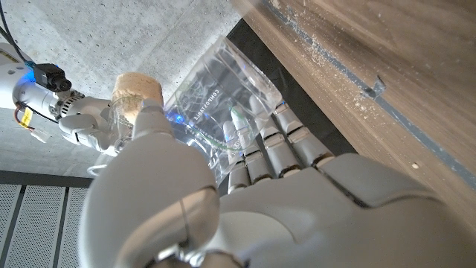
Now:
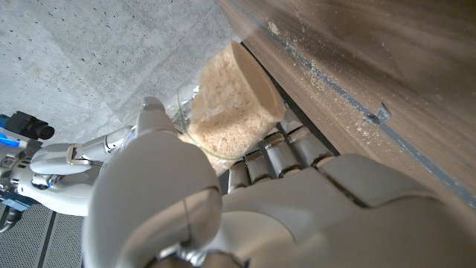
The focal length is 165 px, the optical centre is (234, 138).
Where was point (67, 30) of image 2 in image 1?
[61, 10]
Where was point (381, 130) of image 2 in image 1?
[376, 103]
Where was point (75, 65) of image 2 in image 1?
[72, 47]
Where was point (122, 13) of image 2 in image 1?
out of view
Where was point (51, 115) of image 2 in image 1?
hidden
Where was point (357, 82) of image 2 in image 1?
[355, 55]
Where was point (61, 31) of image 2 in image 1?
[55, 11]
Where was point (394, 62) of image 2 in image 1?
[389, 34]
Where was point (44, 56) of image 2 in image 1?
[40, 39]
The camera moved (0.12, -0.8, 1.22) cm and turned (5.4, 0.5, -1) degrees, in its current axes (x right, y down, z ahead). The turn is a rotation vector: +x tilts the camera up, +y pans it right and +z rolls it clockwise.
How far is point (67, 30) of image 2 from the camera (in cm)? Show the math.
In image 1: (61, 10)
Lens distortion: small, but non-square pixels can throw off triangulation
Estimated depth ≈ 64.3 cm
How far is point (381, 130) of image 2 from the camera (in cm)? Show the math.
In image 1: (376, 103)
Lens distortion: small
Without the rotation = (376, 103) rotated by (-5.4, -0.5, 1) degrees = (372, 122)
Disparity in x = 372 − 381 = -9 px, too small to triangulate
Estimated depth ≈ 19.1 cm
